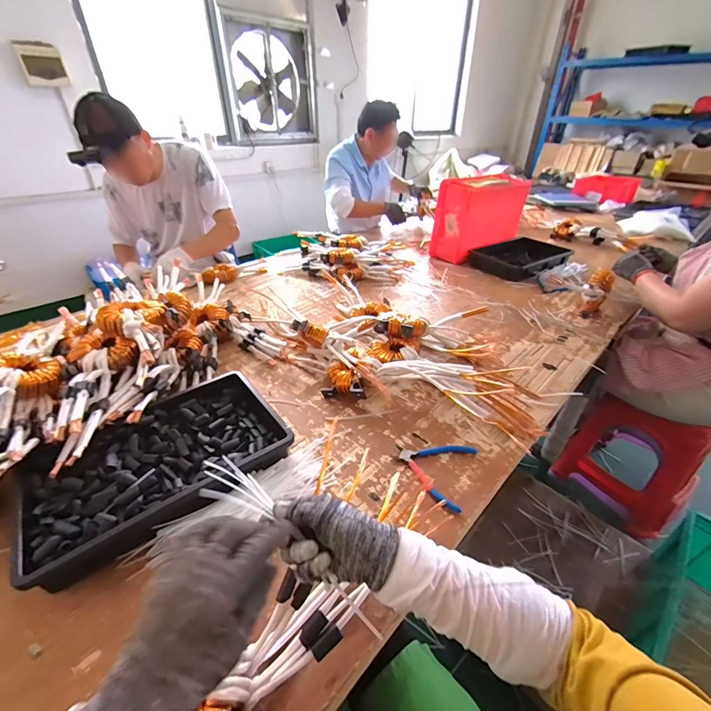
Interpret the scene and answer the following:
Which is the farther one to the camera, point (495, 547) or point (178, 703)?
point (495, 547)

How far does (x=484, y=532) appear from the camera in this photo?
106.0 cm

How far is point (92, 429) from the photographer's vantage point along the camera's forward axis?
560 mm

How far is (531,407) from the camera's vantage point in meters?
0.720

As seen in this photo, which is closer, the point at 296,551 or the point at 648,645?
the point at 296,551

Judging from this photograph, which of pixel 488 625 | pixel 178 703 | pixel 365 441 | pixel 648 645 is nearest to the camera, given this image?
pixel 178 703

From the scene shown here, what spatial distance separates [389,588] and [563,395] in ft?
1.984

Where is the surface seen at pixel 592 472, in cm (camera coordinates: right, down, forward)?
(87.7, 43.4, 128.3)

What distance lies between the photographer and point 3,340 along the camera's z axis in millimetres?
920

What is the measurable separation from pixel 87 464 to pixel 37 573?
0.156 metres

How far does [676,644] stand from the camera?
2.818ft

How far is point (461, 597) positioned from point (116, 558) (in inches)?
17.48

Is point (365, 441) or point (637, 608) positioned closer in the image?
point (365, 441)

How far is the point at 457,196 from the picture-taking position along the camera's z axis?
1.362 meters

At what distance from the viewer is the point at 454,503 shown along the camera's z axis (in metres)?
0.542

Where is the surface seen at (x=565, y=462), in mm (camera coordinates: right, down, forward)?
(817, 417, 1346)

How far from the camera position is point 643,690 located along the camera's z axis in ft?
0.875

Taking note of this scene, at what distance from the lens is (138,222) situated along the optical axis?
4.360ft

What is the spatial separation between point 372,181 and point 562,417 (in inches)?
56.19

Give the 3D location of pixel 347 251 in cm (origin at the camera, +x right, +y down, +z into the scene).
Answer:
(-3.0, -37.8, 125.8)

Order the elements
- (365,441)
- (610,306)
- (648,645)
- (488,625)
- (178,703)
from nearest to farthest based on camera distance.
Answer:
(178,703) → (488,625) → (365,441) → (648,645) → (610,306)

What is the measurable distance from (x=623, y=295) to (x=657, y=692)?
47.26 inches

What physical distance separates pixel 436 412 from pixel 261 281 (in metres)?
0.854
